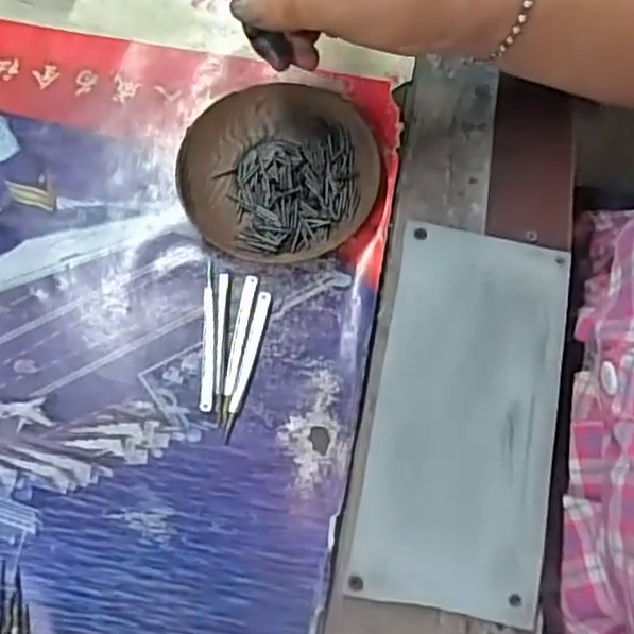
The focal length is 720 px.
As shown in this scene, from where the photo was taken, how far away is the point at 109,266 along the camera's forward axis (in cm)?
41.9

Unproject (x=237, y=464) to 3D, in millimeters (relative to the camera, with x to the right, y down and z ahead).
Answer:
(-44, 77, 396)

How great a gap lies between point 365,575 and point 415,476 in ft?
0.18

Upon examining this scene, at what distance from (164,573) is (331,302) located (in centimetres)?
16.8

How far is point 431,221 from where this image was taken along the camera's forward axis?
43.4cm

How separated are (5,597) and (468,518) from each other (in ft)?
0.78

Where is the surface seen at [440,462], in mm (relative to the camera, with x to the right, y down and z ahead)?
(63, 73, 392)

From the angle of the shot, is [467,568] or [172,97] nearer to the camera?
[467,568]

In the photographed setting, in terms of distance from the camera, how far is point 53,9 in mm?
461

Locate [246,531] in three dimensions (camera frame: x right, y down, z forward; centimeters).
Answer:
(-3.8, 10.8, 38.8)

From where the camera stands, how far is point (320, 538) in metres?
0.39

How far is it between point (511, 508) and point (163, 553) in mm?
180

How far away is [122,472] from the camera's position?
1.289 feet

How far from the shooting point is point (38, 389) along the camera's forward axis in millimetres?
402

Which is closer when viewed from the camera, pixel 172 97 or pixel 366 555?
pixel 366 555

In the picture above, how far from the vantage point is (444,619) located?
38.1 cm

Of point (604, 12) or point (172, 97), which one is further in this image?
point (172, 97)

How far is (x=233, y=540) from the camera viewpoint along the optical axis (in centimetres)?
38.6

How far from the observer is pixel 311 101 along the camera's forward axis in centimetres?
43.7

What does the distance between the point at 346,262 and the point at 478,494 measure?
0.471 feet

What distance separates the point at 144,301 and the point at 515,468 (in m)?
0.22
